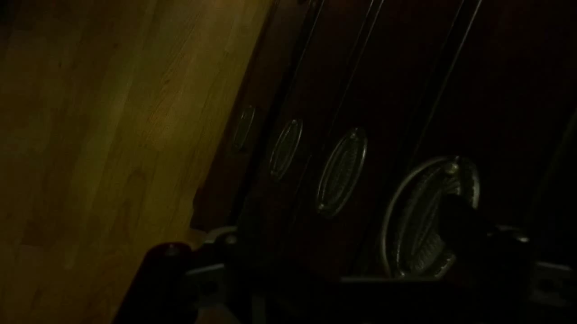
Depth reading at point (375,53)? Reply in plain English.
Roughly 37.1 centimeters from the viewpoint.

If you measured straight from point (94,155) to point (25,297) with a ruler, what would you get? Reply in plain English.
roughly 39.8 centimeters

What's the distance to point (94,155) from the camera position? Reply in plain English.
I'd say 80.3 centimeters.

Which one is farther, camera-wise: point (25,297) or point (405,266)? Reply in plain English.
Point (25,297) is farther.

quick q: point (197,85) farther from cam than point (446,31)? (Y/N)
Y.

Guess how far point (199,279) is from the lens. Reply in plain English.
About 10.2 centimeters from the camera.

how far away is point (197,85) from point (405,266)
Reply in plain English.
My estimate is 74.1 centimeters.

